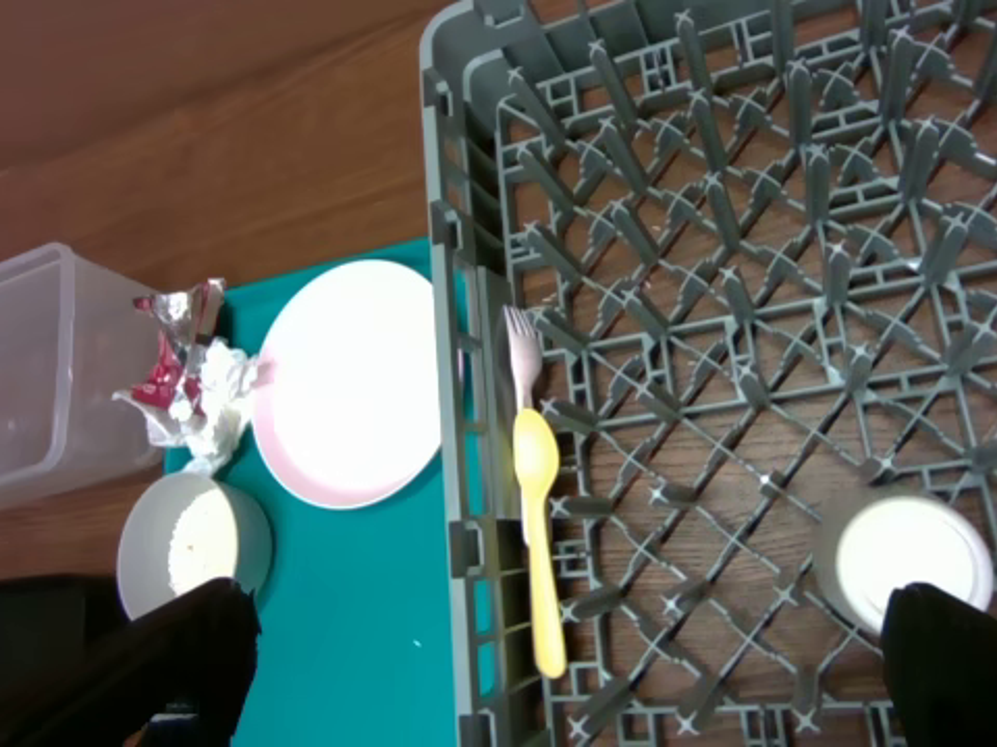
### Looking at the image, are the gripper's fingertips to the left or to the right of the grey rack near 852,229?
Left.

### Seen from the wrist camera, is moving the grey rack near 852,229 toward the yellow spoon near 534,438 a move to the right or to the left?
Left.

### If the robot picked up the grey rack near 852,229, which way would it have to carry it in the image to reach the yellow spoon near 534,438, down or up?
Down.

### do the fingertips overshoot the grey rack near 852,229 when the gripper goes 80 cm forward? (Y/N)
Y.

